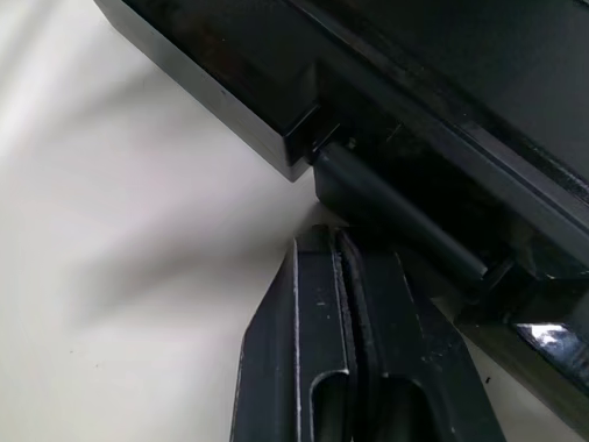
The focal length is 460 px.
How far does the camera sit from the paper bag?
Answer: No paper bag in this image
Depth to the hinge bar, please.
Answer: 7.8 centimeters
